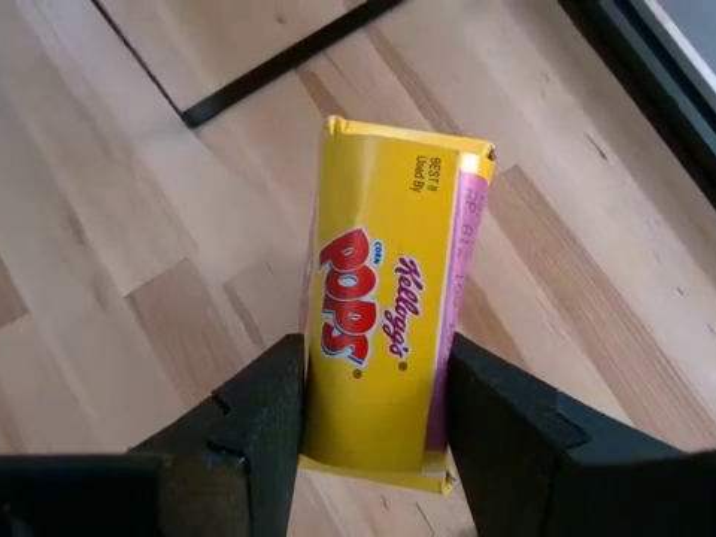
Tell me whether the spot at pixel column 628, row 179 is closer to the camera than the spot at pixel column 385, row 214.

no

If I drew a straight line from the spot at pixel column 60, row 63 to the spot at pixel column 567, row 388, how long would it be? Tell me briefly.

12 inches

Range to the spot at pixel column 217, row 91? Tell me briefly.

Close to 10 inches.

Report the depth value at the spot at pixel column 60, row 63. Answer in a sentence.

I'd say 10 inches.

depth from camera for the spot at pixel column 167, row 230
Answer in a sentence.

It's about 9 inches away.

In this picture, how far from the camera is the spot at pixel column 503, row 197? Answer in a sentence.

It's 10 inches away.

